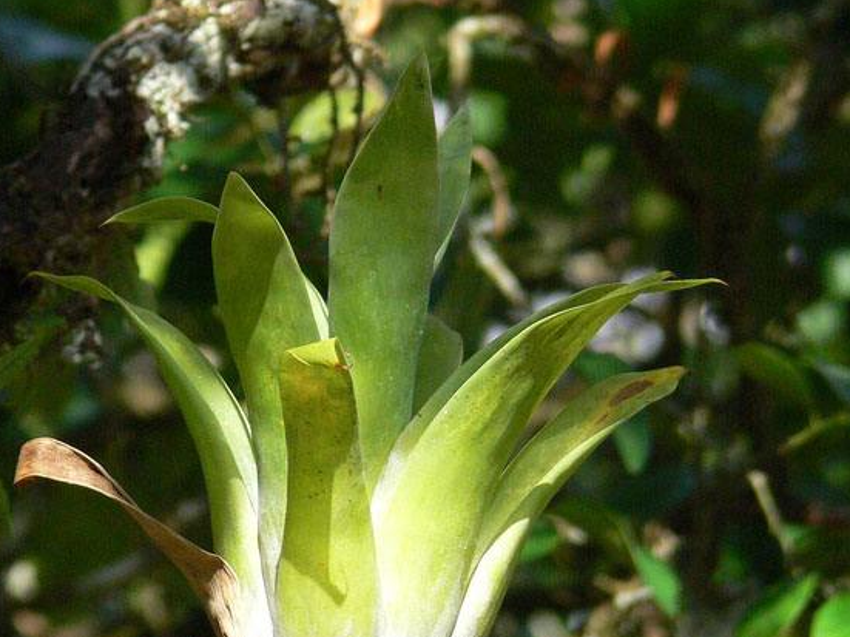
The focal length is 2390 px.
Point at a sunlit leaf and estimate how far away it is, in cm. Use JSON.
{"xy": [394, 252], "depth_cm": 98.3}
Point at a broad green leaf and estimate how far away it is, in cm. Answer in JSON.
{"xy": [323, 594], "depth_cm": 91.6}
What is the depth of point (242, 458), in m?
0.983
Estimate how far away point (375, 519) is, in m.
0.947
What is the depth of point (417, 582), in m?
0.936
